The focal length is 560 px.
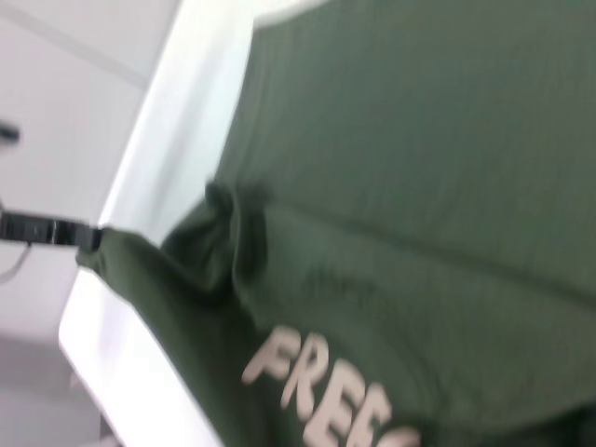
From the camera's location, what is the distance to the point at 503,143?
33.4cm

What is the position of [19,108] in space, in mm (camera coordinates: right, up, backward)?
(-382, 156, -764)

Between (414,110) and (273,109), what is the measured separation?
18.9cm

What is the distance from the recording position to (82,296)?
81.3 cm

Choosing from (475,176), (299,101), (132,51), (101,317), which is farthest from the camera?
(132,51)

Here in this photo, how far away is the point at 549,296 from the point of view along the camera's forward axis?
28.3 centimetres

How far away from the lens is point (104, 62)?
32.38 inches

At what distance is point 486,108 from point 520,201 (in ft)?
0.232

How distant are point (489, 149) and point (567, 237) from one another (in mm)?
78

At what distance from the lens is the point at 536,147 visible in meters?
0.316

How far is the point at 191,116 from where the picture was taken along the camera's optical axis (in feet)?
2.355

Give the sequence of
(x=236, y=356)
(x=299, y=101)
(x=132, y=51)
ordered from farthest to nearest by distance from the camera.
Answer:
(x=132, y=51) → (x=299, y=101) → (x=236, y=356)

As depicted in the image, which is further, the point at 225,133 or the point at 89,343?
the point at 89,343

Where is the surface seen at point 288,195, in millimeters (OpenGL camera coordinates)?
(-13, 26, -491)

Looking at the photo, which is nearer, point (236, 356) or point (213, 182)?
point (236, 356)

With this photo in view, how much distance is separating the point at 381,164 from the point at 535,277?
15.2 cm

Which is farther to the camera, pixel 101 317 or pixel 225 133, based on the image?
pixel 101 317

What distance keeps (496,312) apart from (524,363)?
0.031 meters

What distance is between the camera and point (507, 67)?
0.349 metres

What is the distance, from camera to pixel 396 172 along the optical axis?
1.296ft

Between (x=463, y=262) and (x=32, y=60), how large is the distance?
2.217 feet

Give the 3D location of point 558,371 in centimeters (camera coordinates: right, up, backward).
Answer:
(12.0, -6.9, -26.9)

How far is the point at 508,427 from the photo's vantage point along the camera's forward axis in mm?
278
